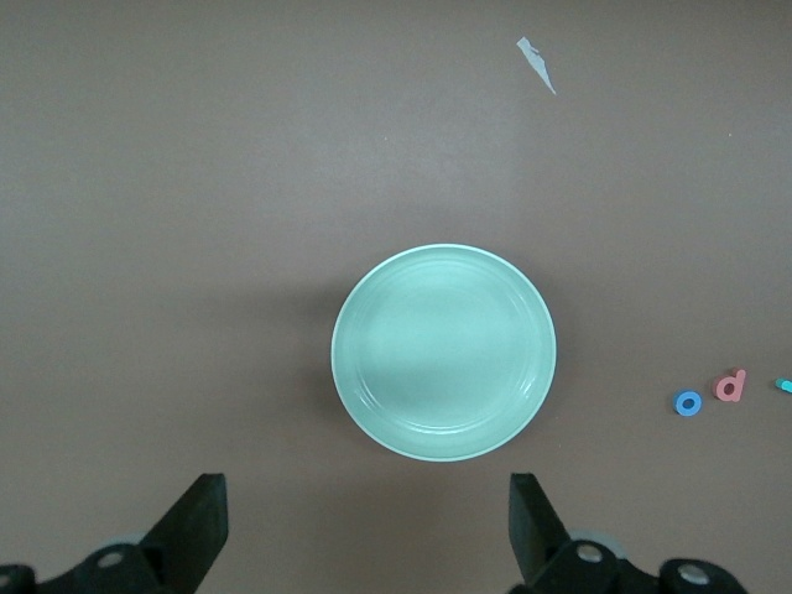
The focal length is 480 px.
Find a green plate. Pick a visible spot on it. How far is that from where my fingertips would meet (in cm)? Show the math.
Where the fingertips would meet: pixel (369, 483), depth ≈ 16.4 cm
Green plate: pixel (443, 337), depth ≈ 44.1 cm
Ahead = object depth - fingertip depth = 44.1 - 16.4 = 27.7 cm
Right of the fingertips ≈ 5.0 cm
Down from the fingertips ≈ -3.0 cm
Straight-line distance = √(ahead² + right² + down²) = √(27.7² + 5.0² + (-3.0)²) = 28.3 cm
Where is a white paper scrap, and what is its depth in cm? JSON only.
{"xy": [532, 55], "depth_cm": 40.9}
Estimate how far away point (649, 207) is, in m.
0.430
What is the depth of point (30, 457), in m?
0.457
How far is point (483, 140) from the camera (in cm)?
41.9
